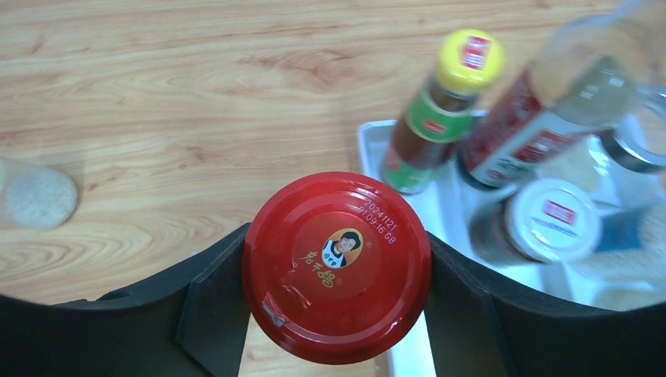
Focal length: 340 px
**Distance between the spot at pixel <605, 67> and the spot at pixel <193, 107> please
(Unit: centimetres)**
36.4 cm.

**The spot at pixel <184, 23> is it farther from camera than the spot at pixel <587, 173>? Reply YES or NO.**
YES.

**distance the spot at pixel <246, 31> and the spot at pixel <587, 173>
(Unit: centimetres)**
40.3 cm.

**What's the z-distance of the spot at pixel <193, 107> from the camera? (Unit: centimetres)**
37.6 cm.

